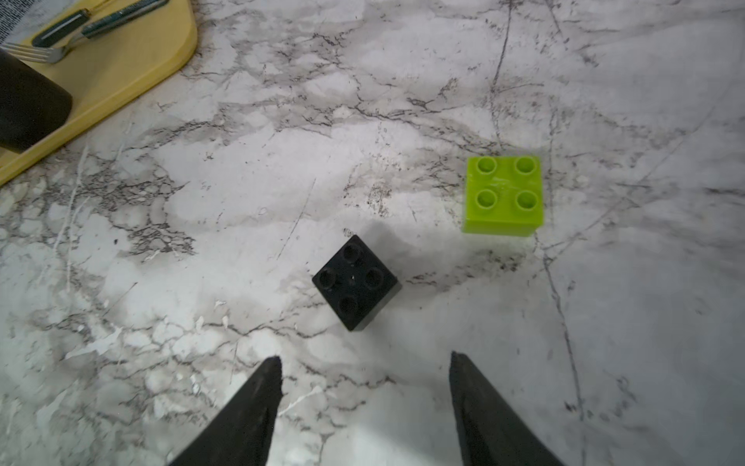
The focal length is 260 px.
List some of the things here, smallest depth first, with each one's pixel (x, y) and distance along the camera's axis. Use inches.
green toy block: [503, 196]; 4.7 in
black toy block: [356, 284]; 4.9 in
yellow tray: [103, 73]; 11.1 in

